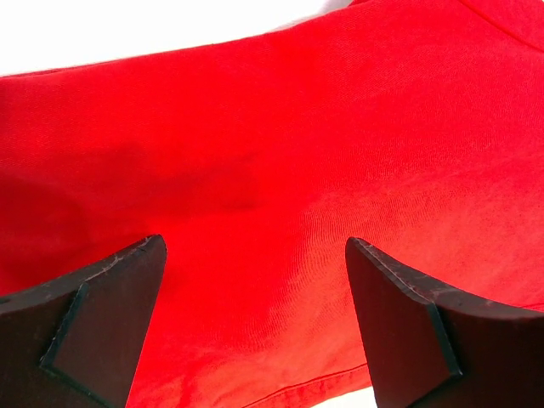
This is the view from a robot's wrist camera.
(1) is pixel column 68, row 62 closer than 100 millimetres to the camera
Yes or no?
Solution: no
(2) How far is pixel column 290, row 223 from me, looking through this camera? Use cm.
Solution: Estimated at 19.1 centimetres.
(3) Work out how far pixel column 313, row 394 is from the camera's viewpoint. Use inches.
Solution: Around 10.3 inches.
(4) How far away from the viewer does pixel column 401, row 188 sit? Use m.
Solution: Roughly 0.206 metres.
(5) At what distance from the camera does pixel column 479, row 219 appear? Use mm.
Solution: Depth: 238 millimetres.
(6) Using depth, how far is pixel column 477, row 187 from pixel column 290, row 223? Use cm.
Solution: About 13.6 centimetres.
